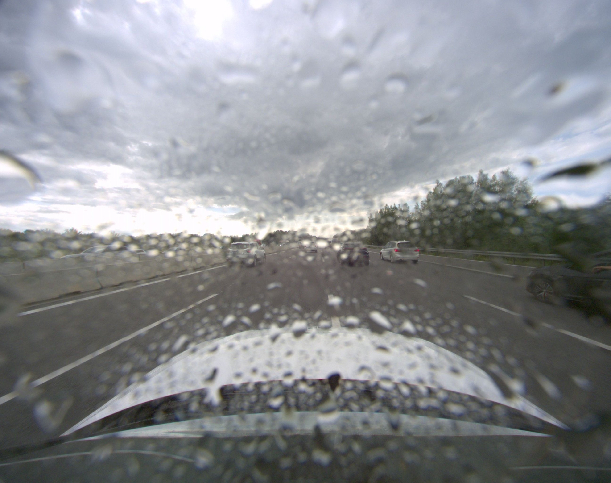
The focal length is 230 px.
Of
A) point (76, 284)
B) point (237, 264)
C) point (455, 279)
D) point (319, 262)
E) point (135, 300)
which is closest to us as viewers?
point (135, 300)

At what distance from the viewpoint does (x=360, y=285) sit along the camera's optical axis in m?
8.21

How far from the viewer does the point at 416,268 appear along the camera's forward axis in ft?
43.0

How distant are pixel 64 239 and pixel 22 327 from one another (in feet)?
302

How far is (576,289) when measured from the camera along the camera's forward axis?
4894mm

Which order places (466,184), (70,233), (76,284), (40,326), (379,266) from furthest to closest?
(70,233) → (466,184) → (379,266) → (76,284) → (40,326)

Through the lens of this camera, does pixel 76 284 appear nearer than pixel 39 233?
Yes

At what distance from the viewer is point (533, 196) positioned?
868 inches

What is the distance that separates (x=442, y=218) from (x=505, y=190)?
628cm

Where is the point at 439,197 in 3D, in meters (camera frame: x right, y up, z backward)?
(15.43, 4.98, -27.15)

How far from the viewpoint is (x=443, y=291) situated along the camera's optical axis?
6.95 meters

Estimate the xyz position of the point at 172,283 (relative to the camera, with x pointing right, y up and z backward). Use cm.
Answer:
(-562, -175, -934)

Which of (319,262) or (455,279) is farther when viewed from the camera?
(319,262)

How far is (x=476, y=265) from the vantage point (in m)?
14.0

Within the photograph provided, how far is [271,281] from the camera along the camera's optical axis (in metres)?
9.39

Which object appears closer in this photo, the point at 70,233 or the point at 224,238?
the point at 224,238

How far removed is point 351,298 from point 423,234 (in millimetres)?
32704

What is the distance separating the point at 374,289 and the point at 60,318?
25.5 feet

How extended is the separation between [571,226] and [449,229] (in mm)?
13850

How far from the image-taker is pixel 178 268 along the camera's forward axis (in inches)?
508

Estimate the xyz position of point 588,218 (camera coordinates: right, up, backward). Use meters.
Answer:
(16.21, 1.25, -13.28)

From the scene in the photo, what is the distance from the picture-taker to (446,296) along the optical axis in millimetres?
6283

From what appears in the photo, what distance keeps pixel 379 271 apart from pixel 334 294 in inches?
257
